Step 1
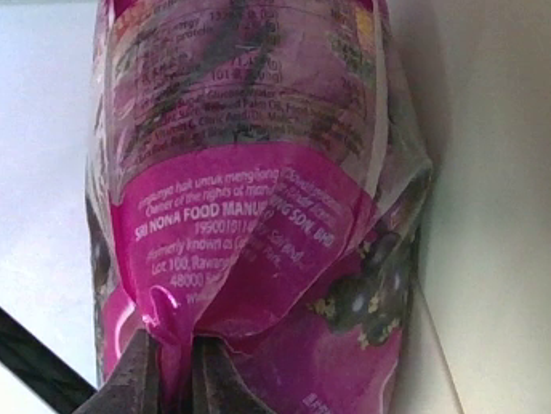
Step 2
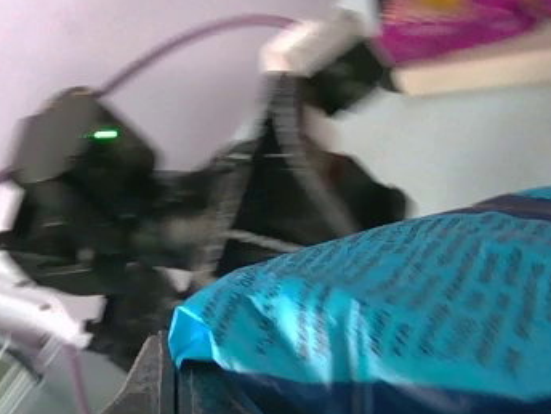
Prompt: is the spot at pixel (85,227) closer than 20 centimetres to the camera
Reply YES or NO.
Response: NO

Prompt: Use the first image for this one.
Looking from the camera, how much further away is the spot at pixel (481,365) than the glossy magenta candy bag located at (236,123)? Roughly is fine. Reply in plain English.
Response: The depth gap between the glossy magenta candy bag located at (236,123) and the farther spot at pixel (481,365) is 2 centimetres.

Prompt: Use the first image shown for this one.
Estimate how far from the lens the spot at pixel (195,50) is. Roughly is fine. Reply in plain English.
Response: The distance between the lens and the spot at pixel (195,50) is 14 centimetres.

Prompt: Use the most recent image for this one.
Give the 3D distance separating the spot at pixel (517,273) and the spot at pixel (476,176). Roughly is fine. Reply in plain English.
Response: Between the spot at pixel (517,273) and the spot at pixel (476,176), the distance is 46 centimetres.

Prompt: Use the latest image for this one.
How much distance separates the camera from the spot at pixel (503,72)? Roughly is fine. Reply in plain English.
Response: From where the picture was taken, the spot at pixel (503,72) is about 57 centimetres away.

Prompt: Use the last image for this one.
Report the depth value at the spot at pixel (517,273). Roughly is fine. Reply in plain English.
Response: In camera coordinates, the spot at pixel (517,273) has a depth of 12 centimetres.

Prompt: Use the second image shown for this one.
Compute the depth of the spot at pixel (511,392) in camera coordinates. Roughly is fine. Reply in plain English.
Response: The estimated depth of the spot at pixel (511,392) from the camera is 10 centimetres.

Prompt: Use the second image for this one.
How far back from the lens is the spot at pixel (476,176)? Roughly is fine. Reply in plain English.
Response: The estimated depth of the spot at pixel (476,176) from the camera is 56 centimetres.

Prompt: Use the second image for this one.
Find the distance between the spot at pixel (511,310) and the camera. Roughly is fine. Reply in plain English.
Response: The spot at pixel (511,310) lies at roughly 11 centimetres from the camera.

